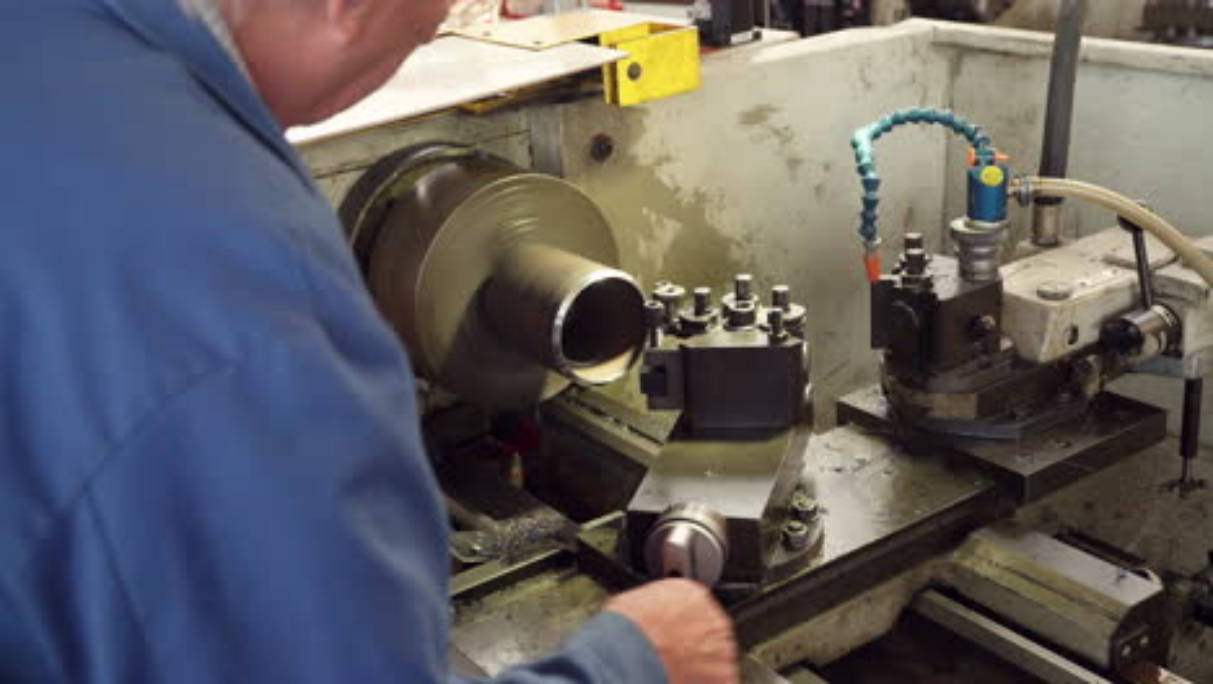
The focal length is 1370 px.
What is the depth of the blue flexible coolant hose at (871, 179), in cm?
135.8
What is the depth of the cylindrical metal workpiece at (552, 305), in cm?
131.6
